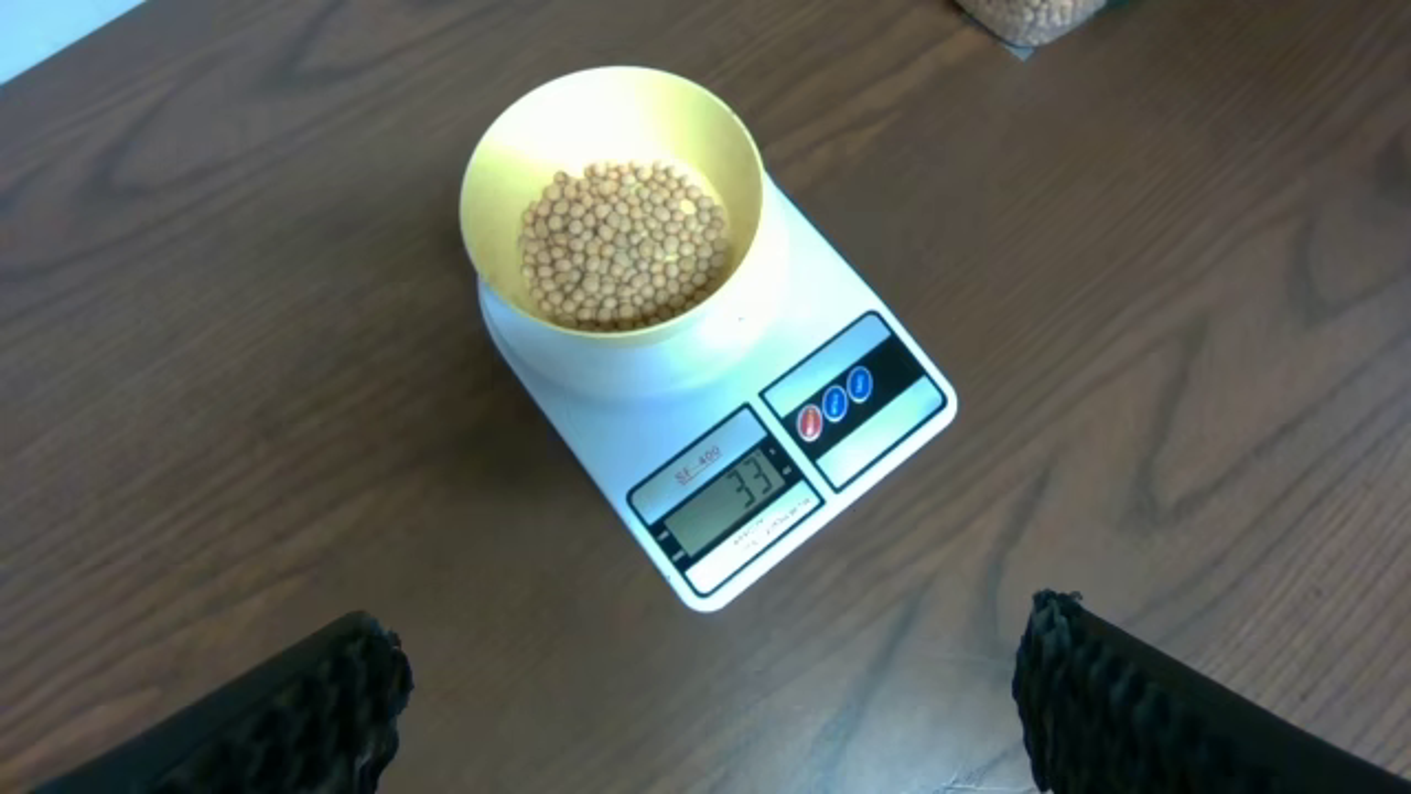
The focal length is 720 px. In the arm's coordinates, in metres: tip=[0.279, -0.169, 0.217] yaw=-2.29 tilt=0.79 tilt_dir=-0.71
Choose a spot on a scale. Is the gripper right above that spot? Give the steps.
Scale: pixel (808, 316)
Going straight down, the gripper lands at: (713, 648)
Gap right in the picture ≈ 0.042 m
Gap up in the picture ≈ 0.143 m
Picture right, in the arm's axes = (cos(yaw), sin(yaw)) = (cos(-2.29), sin(-2.29)) = (-0.659, -0.752)
Picture up, in the arm's axes = (-sin(yaw), cos(yaw)) = (0.752, -0.659)
Move = gap right × picture right + gap up × picture up = 0.042 × (-0.659, -0.752) + 0.143 × (0.752, -0.659) = (0.080, -0.126) m
New position = tip + move = (0.279, -0.169) + (0.080, -0.126) = (0.359, -0.295) m
Length of the move = √(0.080² + (-0.126)²) = 0.149 m
Lined up (within 0.02 m)? 0.149 ≥ 0.02, so no
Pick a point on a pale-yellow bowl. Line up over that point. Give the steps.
Pale-yellow bowl: pixel (490, 164)
Going straight down, the gripper lands at: (713, 648)
Gap right in the picture ≈ -0.091 m
Gap up in the picture ≈ 0.184 m
Picture right, in the arm's axes = (cos(yaw), sin(yaw)) = (cos(-2.29), sin(-2.29)) = (-0.659, -0.752)
Picture up, in the arm's axes = (-sin(yaw), cos(yaw)) = (0.752, -0.659)
Move = gap right × picture right + gap up × picture up = -0.091 × (-0.659, -0.752) + 0.184 × (0.752, -0.659) = (0.198, -0.053) m
New position = tip + move = (0.279, -0.169) + (0.198, -0.053) = (0.477, -0.222) m
Length of the move = √(0.198² + (-0.053)²) = 0.205 m
Lined up already (within 0.02 m)? 0.205 ≥ 0.02, so no
